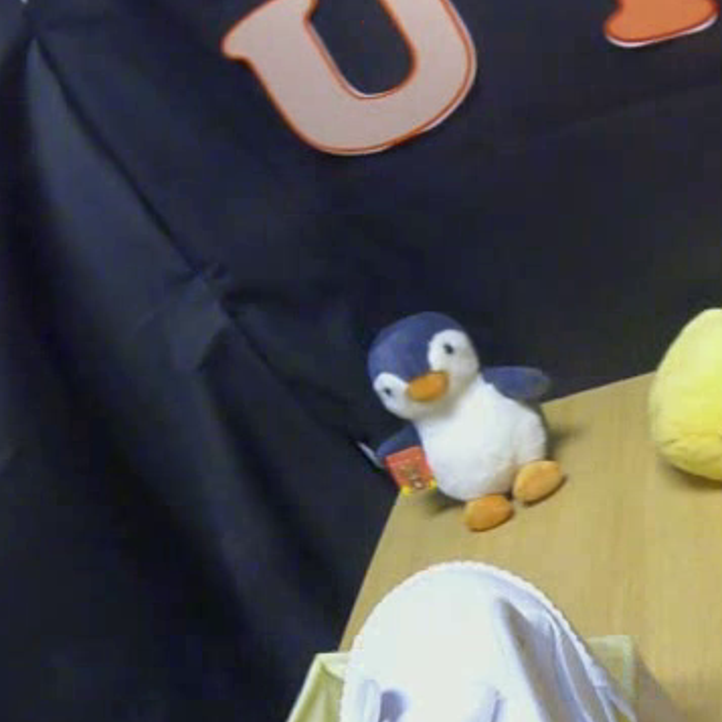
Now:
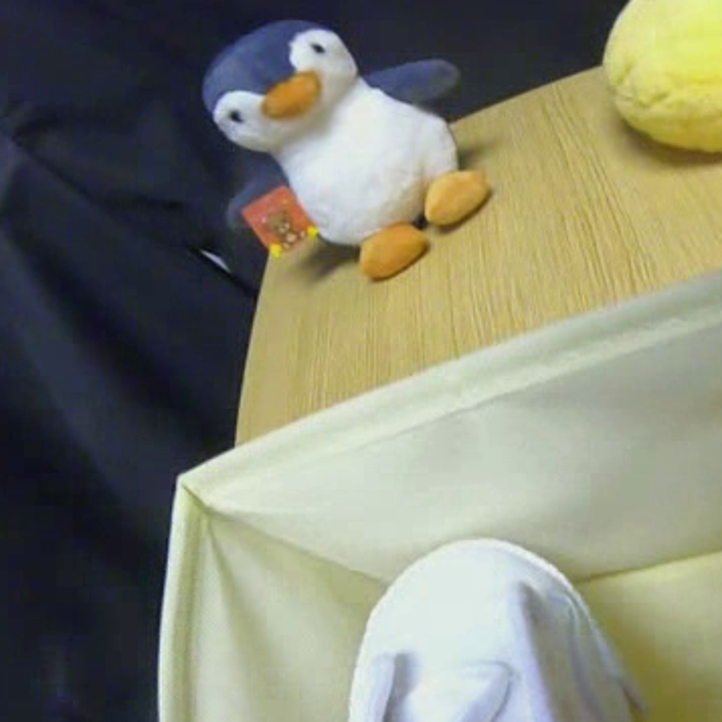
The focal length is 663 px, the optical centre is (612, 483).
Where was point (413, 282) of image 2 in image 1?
[496, 538]
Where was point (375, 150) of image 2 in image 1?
[483, 437]
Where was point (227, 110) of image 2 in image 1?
[382, 385]
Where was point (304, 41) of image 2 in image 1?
[439, 341]
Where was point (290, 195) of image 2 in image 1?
[421, 454]
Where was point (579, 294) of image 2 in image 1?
[592, 577]
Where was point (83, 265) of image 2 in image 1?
[261, 430]
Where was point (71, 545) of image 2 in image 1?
[191, 638]
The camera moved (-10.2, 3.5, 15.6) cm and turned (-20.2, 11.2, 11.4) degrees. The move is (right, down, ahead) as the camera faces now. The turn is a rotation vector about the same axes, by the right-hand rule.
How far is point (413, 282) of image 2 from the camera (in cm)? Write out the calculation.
Match in image 1: (496, 538)
Lens distortion: too large to triangulate
Depth by eye ≈ 41.1 cm
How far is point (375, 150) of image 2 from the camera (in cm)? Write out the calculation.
Match in image 1: (483, 437)
Lens distortion: too large to triangulate
Depth by eye ≈ 34.9 cm
